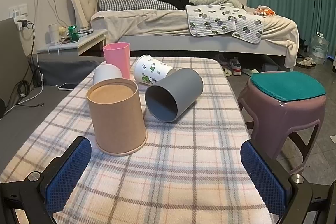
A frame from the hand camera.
Which is nearer to us in this shot, the leaf-patterned cup at [152, 69] or the brown paper cup at [116, 117]?
Answer: brown paper cup
Farther one, the pink cup at [116, 58] or the white cup at [107, 73]?
Answer: pink cup
What's the actual width across the brown paper cup at [116, 117] in centimetres? Digits only.
Answer: 7.1
Can you tell me which is farther away, the grey cup at [174, 95] or the bed at [152, 42]?
Answer: bed
